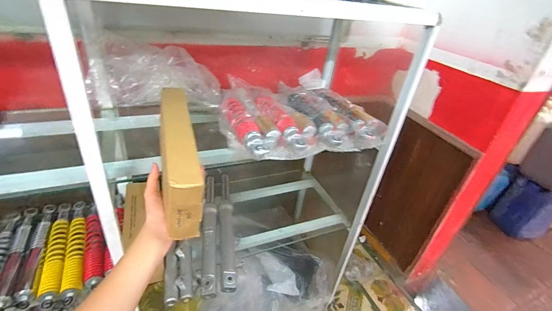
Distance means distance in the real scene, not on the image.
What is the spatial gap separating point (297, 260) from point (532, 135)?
1684 mm

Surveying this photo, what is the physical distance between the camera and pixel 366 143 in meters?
0.802

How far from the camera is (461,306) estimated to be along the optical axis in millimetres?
1295

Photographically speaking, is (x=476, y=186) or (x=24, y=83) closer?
(x=24, y=83)

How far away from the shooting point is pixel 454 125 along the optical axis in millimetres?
1089

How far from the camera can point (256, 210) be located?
1299 mm

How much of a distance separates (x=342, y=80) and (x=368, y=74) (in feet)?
0.443

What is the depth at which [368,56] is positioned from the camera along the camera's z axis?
4.066ft

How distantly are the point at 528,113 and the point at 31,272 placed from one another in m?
1.583

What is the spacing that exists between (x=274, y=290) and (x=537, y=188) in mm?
1764

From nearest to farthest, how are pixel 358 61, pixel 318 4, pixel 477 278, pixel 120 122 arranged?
1. pixel 318 4
2. pixel 120 122
3. pixel 358 61
4. pixel 477 278

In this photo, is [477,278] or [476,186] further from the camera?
[477,278]

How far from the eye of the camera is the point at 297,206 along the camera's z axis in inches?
55.00

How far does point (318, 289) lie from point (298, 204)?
0.414m

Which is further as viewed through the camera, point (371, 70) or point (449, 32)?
point (371, 70)

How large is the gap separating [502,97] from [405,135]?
15.25 inches

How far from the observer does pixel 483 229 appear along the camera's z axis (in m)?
1.970

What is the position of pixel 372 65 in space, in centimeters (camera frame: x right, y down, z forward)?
(42.7, -39.7, 126.1)

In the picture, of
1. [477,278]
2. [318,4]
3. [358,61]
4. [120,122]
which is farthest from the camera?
[477,278]

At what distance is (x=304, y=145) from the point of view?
70.7 cm

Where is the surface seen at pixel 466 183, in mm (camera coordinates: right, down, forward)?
(722, 106, 1082)

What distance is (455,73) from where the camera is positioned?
1.074 m

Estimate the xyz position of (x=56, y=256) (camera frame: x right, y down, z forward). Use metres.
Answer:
(-0.592, 0.272, 0.773)
